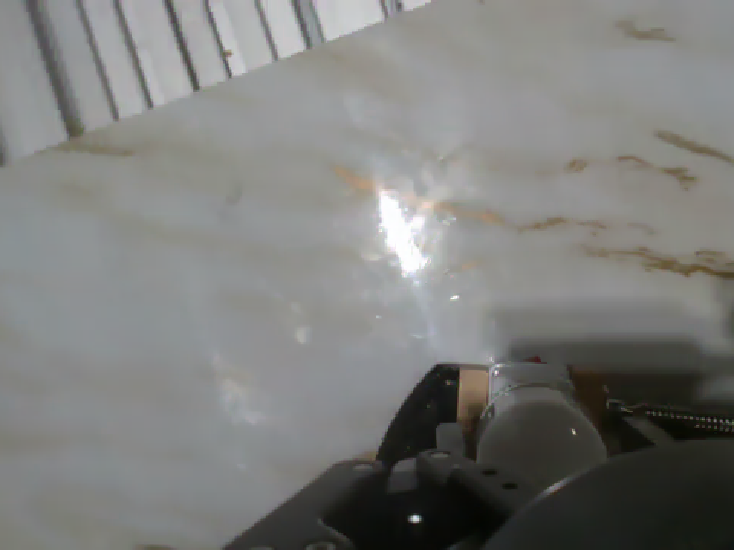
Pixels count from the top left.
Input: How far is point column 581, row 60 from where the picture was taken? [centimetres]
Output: 35.9 centimetres.
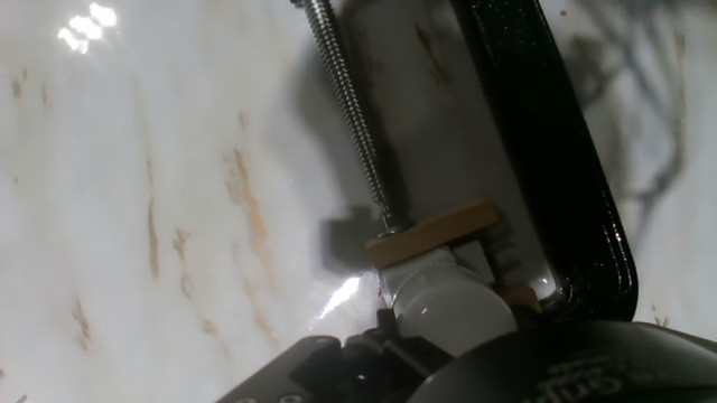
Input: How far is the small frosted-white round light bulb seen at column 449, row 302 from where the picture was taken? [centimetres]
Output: 19.6 centimetres.
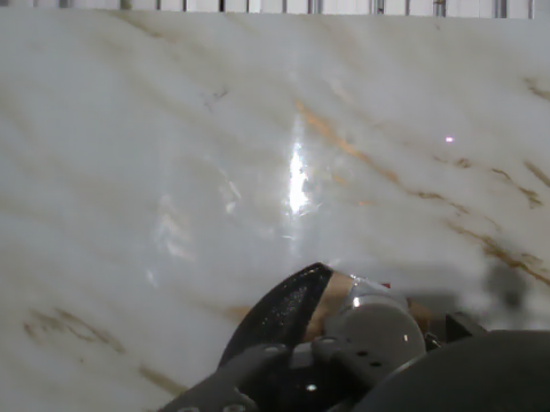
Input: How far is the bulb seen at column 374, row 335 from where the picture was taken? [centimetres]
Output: 24.7 centimetres.
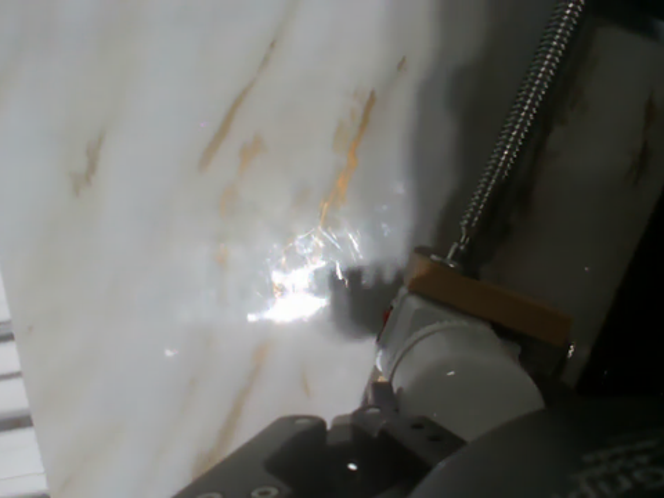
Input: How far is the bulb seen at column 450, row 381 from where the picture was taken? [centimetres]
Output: 19.2 centimetres.
